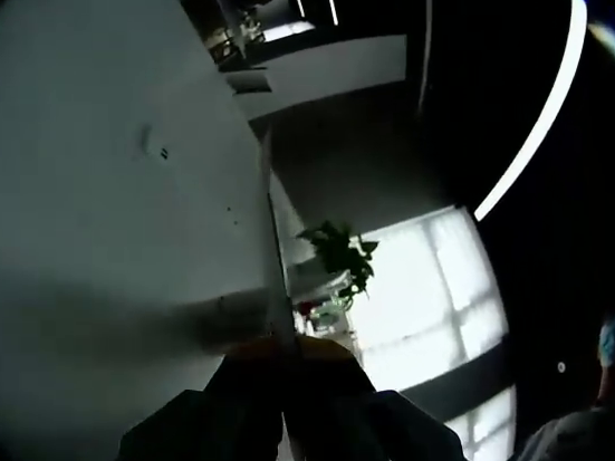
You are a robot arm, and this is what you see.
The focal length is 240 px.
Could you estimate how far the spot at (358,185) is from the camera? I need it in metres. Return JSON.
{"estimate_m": 2.78}
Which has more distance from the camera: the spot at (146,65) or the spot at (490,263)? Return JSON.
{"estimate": "spot at (490,263)"}
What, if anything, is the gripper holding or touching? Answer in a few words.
Apparently a thin, pale, upright object
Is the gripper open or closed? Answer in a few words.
It looks closed or nearly closed
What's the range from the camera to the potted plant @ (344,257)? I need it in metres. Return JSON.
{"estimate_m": 1.03}
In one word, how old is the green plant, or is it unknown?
Unknown
